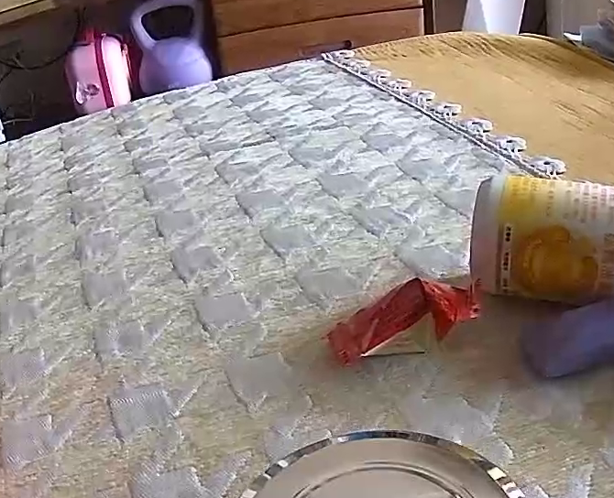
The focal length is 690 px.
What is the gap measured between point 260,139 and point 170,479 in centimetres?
27.4

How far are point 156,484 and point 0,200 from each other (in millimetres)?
293

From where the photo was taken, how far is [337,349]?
241 mm

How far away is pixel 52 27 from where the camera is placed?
1757mm

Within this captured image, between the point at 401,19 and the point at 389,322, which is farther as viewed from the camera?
the point at 401,19

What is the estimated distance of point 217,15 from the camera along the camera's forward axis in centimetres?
152.6

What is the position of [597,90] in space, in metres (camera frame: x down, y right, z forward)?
(-0.126, 0.210, 0.472)

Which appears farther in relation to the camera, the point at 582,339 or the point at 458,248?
the point at 458,248

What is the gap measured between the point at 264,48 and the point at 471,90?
1188 millimetres

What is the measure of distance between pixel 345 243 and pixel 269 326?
0.213 ft

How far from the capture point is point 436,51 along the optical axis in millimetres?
577

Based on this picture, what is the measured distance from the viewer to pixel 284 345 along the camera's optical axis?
0.251 m

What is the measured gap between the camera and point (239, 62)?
5.219 ft

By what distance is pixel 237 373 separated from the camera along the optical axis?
24.0cm

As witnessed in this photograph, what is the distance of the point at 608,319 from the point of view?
21.2 cm

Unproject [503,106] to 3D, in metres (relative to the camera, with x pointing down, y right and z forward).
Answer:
(-0.100, 0.130, 0.448)

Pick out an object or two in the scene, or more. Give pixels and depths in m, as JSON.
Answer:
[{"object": "worktop", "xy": [114, 247], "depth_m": 0.337}]

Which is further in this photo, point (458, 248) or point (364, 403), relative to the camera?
point (458, 248)
